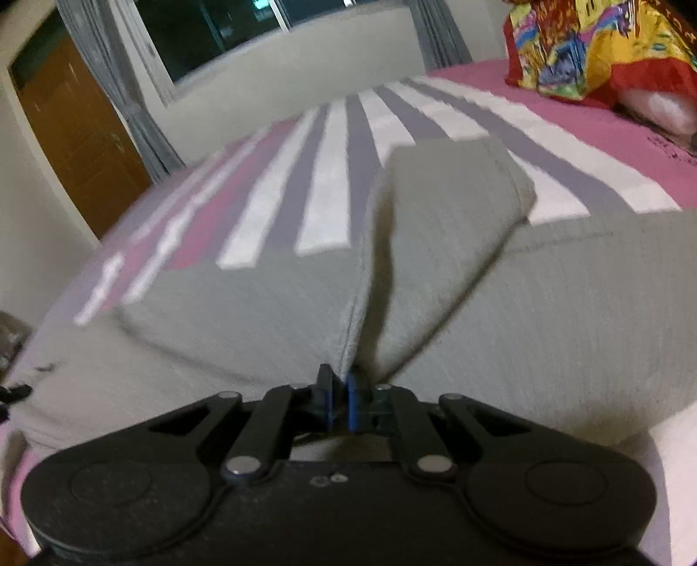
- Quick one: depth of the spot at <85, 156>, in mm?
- Around 1593 millimetres.
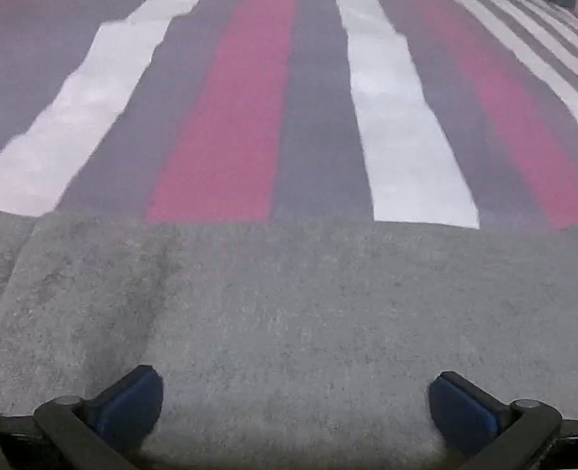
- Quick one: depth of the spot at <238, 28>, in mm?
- Around 369 millimetres.
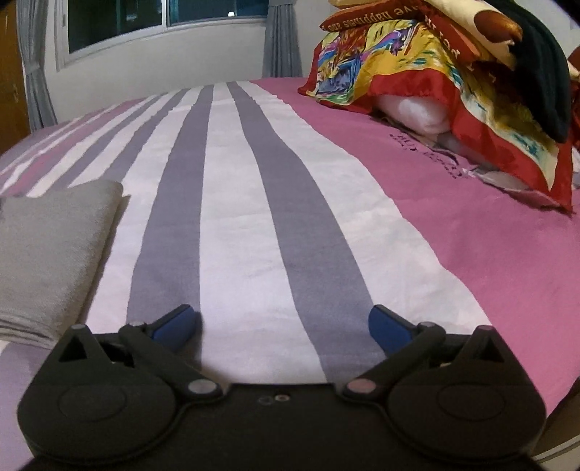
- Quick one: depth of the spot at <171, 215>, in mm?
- Around 202 millimetres.
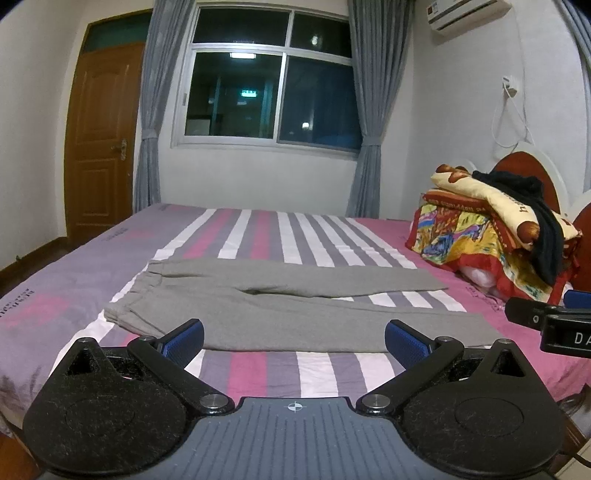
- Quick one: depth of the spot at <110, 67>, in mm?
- Around 1559 millimetres.
